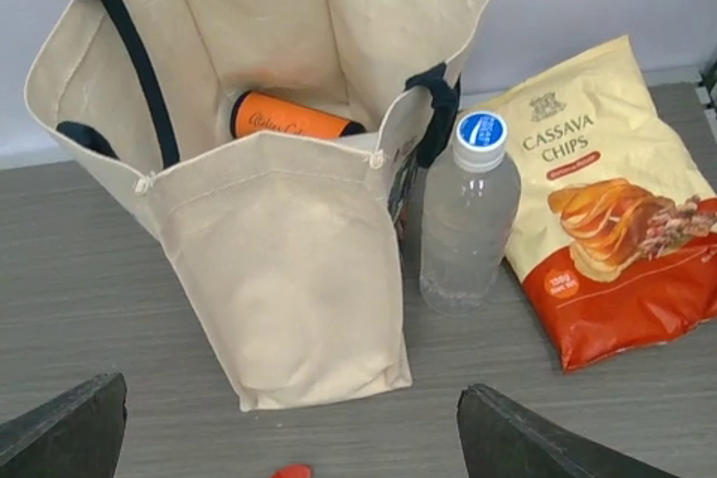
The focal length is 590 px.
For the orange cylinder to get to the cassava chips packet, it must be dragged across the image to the right.
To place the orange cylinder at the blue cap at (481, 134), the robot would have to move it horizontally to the right in the image.
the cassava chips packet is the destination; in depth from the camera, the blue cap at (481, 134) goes farther
